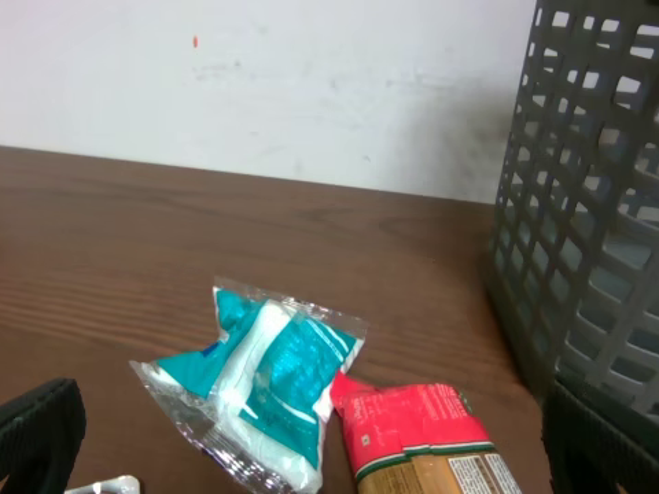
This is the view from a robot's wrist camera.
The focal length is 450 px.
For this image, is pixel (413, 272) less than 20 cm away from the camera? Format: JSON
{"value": false}
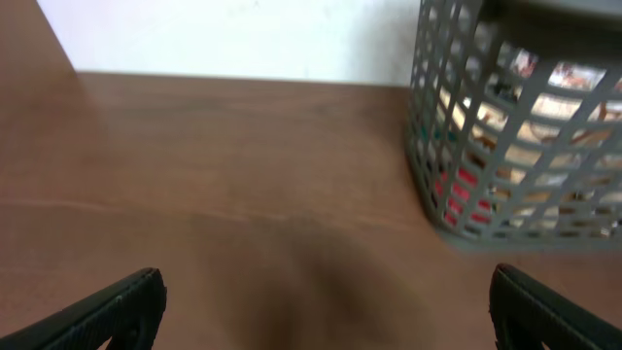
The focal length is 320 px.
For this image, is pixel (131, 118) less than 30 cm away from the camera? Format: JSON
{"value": false}
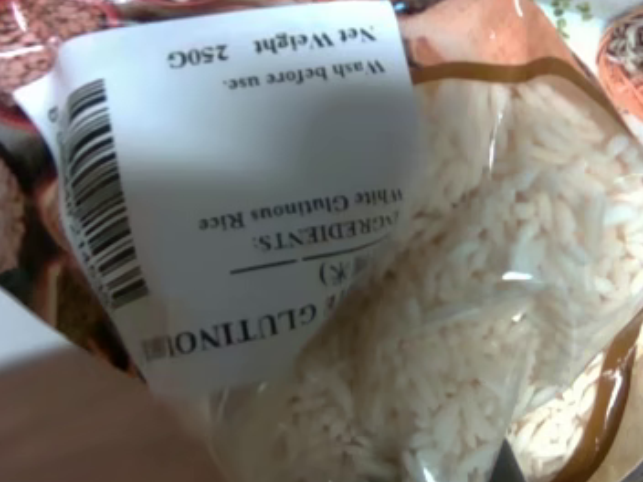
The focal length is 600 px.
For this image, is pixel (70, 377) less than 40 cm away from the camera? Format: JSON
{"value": false}
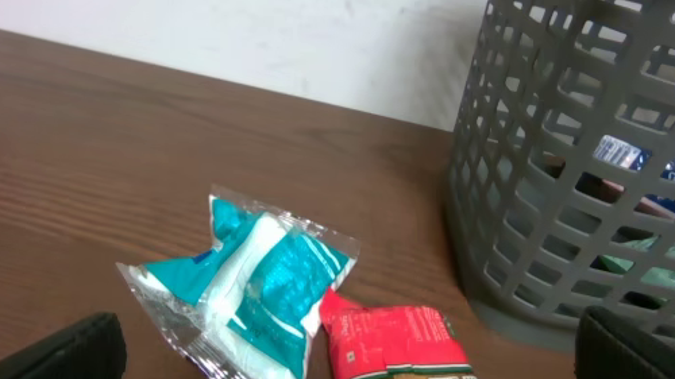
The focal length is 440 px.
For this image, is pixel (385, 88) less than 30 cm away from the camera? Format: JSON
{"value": false}
